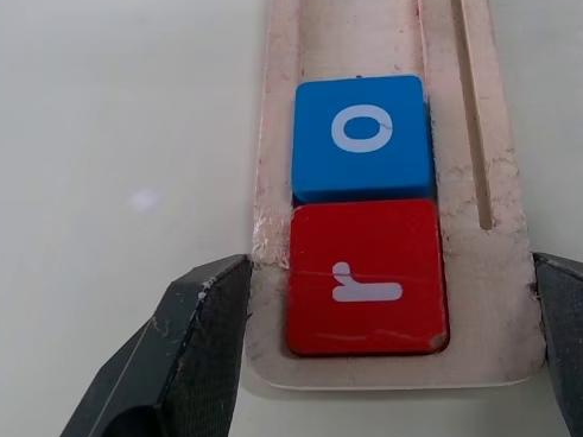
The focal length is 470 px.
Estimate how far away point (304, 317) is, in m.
0.090
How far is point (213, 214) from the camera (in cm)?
11.3
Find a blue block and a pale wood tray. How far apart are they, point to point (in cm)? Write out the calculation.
Blue block: pixel (361, 127), depth ≈ 10.5 cm
Pale wood tray: pixel (353, 11), depth ≈ 13.0 cm
Difference in the image plane ≈ 3.8 cm
Depth difference = 13.0 − 10.5 = 2.5 cm
Straight-line distance = √(difference in the image plane² + depth difference²) = √(3.8² + 2.5²) = 4.5 cm
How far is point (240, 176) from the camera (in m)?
0.116
